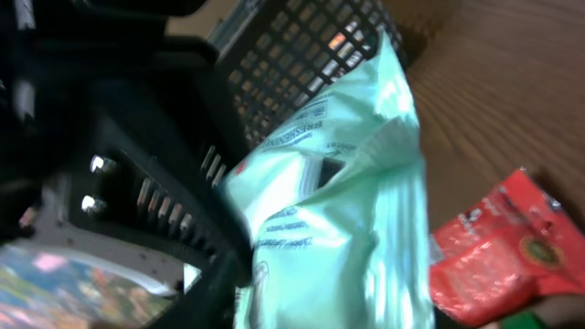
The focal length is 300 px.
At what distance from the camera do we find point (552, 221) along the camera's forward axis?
0.837ft

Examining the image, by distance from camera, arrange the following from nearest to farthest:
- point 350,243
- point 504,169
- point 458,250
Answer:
1. point 350,243
2. point 458,250
3. point 504,169

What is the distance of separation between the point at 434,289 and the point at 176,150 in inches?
11.40

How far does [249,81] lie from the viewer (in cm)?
49.3

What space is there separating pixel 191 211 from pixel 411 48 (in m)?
0.57

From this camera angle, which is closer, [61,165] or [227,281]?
[227,281]

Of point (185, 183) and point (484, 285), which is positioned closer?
point (185, 183)

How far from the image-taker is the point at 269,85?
0.51m

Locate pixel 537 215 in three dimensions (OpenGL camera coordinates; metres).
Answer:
(0.223, -0.047, -0.264)

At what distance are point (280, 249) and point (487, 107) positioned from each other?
405 mm

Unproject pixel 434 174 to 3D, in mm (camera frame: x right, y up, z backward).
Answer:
(188, -14, -385)

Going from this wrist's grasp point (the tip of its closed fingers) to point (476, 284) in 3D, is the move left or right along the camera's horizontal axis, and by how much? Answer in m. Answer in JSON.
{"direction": "right", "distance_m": 0.166}

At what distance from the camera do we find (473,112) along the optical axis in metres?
0.39

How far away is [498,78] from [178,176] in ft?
1.43

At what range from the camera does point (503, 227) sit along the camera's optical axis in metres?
0.27

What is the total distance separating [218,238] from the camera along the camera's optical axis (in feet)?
0.29

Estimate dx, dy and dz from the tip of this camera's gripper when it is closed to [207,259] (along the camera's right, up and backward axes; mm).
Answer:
(-26, 4, 0)

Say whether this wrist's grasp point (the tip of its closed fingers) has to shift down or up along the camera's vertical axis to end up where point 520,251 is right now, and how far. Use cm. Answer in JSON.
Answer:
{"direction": "down", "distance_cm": 4.0}

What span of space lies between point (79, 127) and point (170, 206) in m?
0.04

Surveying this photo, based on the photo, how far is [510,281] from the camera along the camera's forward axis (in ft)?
0.79

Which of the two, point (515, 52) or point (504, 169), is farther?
point (515, 52)

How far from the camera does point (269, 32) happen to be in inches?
17.54

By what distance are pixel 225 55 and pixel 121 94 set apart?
0.39m

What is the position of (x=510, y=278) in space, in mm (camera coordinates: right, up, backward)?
(182, -95, -242)

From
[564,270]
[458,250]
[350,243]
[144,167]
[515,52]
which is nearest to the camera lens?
[350,243]

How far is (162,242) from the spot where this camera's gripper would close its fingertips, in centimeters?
4.5

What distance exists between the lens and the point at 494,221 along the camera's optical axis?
274 mm
